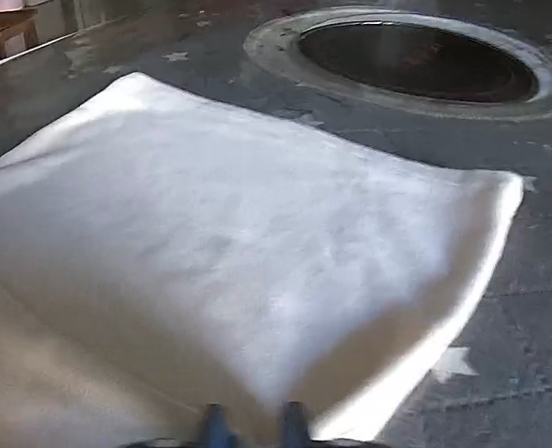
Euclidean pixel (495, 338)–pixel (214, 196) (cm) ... 15.3
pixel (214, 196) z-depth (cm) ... 28.2
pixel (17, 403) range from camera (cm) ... 15.2
